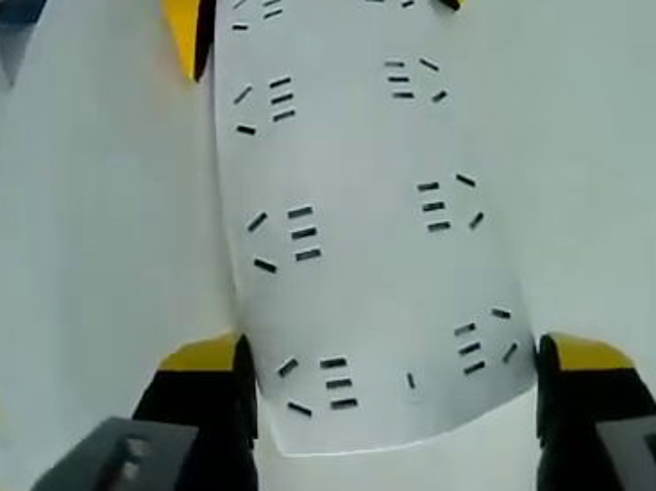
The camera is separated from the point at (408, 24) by 0.123 m.
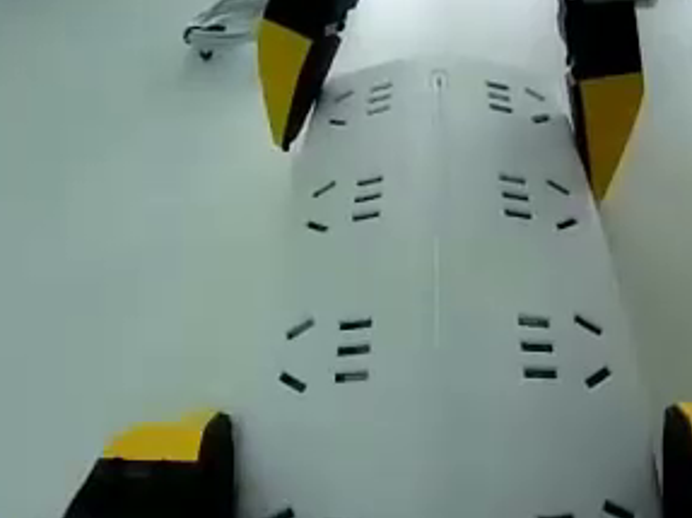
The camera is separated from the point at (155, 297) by 0.169 m.
